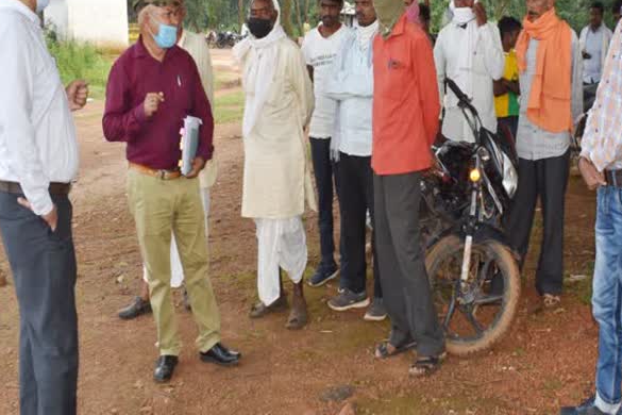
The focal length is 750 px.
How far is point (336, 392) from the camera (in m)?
3.885
